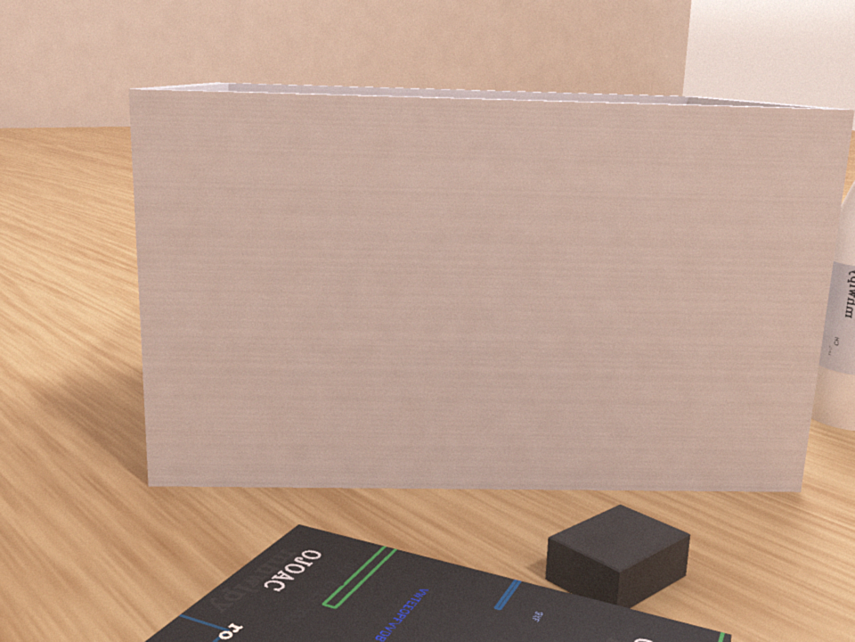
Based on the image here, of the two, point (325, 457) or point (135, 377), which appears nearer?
point (325, 457)

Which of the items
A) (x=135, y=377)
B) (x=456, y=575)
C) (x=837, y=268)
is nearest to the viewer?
(x=456, y=575)

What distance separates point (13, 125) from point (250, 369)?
316.8 centimetres

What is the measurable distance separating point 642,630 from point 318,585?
0.132 metres

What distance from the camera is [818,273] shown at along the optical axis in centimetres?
52.3

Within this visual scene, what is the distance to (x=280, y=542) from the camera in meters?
0.428

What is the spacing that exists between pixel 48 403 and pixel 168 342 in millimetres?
197

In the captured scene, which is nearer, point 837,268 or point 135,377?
point 837,268

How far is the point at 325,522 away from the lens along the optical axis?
0.501 metres

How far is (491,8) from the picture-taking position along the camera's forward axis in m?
4.586

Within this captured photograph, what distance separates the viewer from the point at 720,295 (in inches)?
20.63

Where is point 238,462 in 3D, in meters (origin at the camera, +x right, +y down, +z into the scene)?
(-0.108, 0.080, 0.537)

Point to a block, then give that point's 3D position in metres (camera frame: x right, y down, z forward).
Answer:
(617, 556), at (0.086, 0.107, 0.427)

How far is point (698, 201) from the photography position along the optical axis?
1.672ft

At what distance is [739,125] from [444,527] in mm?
264

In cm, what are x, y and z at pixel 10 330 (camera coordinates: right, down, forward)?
(-37.1, 0.8, 84.0)

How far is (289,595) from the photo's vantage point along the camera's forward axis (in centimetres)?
38.5

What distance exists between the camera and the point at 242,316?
515 millimetres
